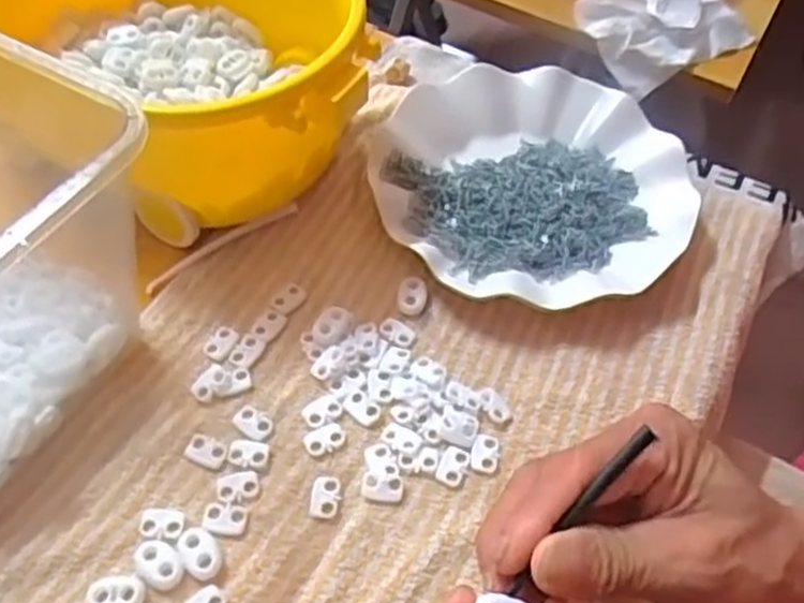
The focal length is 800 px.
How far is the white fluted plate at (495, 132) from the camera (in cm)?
47.9
